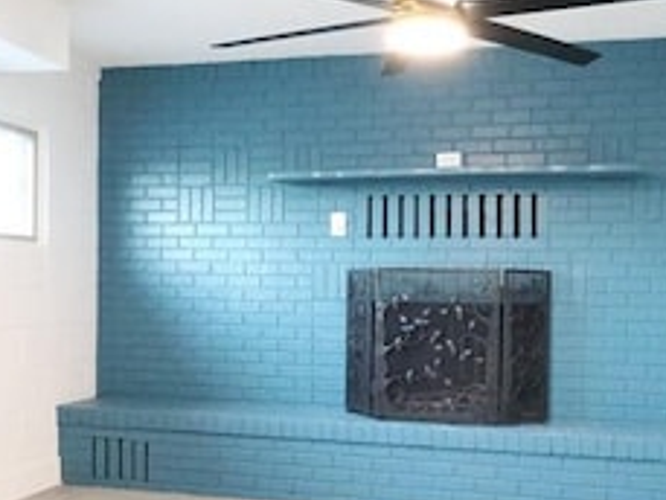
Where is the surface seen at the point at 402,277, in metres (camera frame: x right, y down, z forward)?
(0.41, 0.18, 4.87)

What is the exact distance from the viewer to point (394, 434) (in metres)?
4.58

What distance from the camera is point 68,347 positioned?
5293mm

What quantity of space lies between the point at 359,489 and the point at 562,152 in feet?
7.53

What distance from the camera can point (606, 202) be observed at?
4855 mm

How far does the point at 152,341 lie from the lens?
5513 millimetres

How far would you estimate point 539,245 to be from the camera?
4.92 metres

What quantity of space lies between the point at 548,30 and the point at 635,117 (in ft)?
2.42

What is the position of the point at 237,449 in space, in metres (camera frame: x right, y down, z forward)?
(-0.57, 1.19, 4.79)

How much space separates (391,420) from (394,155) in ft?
5.33

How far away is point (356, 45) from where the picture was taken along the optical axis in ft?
16.5

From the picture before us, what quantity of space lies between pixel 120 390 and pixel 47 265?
1016 mm

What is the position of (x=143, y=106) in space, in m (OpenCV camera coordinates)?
(-1.27, -0.94, 5.61)

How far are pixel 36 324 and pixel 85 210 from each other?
908 millimetres

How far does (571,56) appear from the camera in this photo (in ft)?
11.0

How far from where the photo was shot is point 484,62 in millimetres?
5050

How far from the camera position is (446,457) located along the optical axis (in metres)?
4.50

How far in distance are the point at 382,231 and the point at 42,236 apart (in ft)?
6.89
